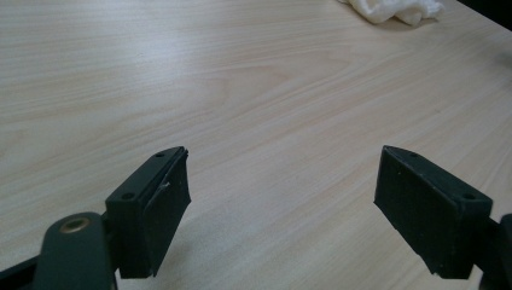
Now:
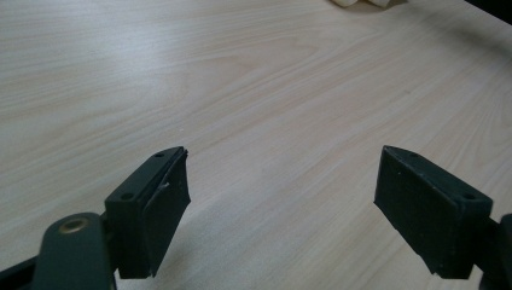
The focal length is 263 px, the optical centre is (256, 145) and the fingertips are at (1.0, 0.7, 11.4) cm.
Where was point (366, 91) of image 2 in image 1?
[396, 107]
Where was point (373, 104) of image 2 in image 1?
[403, 121]
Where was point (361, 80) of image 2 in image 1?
[392, 96]
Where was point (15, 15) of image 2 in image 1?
[67, 18]
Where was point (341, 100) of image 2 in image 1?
[371, 115]
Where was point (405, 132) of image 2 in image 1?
[434, 150]
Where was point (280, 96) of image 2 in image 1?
[313, 107]
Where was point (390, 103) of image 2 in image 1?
[420, 121]
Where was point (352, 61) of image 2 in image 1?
[382, 77]
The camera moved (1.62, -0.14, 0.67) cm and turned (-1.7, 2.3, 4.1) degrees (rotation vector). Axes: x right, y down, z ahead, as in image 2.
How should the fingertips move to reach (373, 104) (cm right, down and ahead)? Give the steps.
Match in image 1: (403, 121)
Lens distortion: small
With the camera's turn undone = (403, 121) rotated by (1.7, -2.3, -4.1) degrees = (388, 104)
Shift in x = 388 − 373 = 15 px
Pixels from centre = 388 − 256 = 132 px
Depth = (focal length × move right − pixels from centre × move ahead) ÷ shift = (263 × 1.62 − 132 × 0.67) ÷ 15 = (426.06 − 88.44) ÷ 15 = 337.62 ÷ 15 = 22.5 cm
Right of the camera = (x − centre x) × depth ÷ focal length = (373 − 256) × 22.5 ÷ 263 = 10.0 cm
Down from the camera = (y − centre y) × depth ÷ focal length = (104 − 145) × 22.5 ÷ 263 = -3.5 cm
From the fingertips = (right, down, depth) − fingertips = (10.0, -3.5, 22.5) − (1.0, 0.7, 11.4) = (9.0, -4.2, 11.1) cm
If I closed now, would that point be between the fingertips? no
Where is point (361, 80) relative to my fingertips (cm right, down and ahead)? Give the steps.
Match in image 1: (392, 96)
Lens distortion: small
With the camera's turn undone = (392, 96) rotated by (1.7, -2.3, -4.1) degrees = (376, 80)
Shift in x = 376 − 361 = 15 px
Pixels from centre = 376 − 256 = 120 px
Depth = (focal length × move right − pixels from centre × move ahead) ÷ shift = (263 × 1.62 − 120 × 0.67) ÷ 15 = (426.06 − 80.4) ÷ 15 = 345.66 ÷ 15 = 23.0 cm
Right of the camera = (x − centre x) × depth ÷ focal length = (361 − 256) × 23.0 ÷ 263 = 9.2 cm
Down from the camera = (y − centre y) × depth ÷ focal length = (80 − 145) × 23.0 ÷ 263 = -5.7 cm
From the fingertips = (right, down, depth) − fingertips = (9.2, -5.7, 23.0) − (1.0, 0.7, 11.4) = (8.2, -6.4, 11.6) cm
If I closed now, would that point be between the fingertips? no
